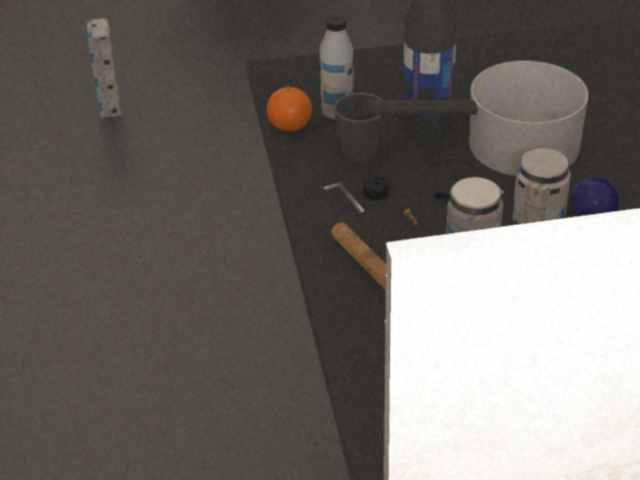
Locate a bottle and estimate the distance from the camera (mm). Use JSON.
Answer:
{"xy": [335, 64], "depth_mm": 1895}

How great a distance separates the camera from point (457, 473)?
3.547 feet

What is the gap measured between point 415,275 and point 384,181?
34.49 inches

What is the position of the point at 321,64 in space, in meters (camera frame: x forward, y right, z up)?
(1.913, 0.002, 0.269)

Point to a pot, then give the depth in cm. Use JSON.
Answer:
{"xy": [511, 100], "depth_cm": 193.4}

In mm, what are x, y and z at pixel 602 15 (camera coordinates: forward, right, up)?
(3479, 788, 626)

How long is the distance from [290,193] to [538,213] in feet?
1.182

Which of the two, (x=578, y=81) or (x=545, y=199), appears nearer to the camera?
(x=545, y=199)

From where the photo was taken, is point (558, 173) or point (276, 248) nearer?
point (558, 173)

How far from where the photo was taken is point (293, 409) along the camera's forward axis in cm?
235.6

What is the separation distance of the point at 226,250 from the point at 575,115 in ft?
3.670

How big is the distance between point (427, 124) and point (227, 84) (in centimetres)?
143.7

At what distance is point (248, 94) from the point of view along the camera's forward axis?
3210mm

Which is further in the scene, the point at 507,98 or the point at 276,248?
the point at 276,248

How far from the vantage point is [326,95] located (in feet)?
6.357

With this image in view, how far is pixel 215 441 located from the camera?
2.299m

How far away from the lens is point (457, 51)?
2106mm

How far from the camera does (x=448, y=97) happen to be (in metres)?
1.875

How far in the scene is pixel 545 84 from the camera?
75.09 inches
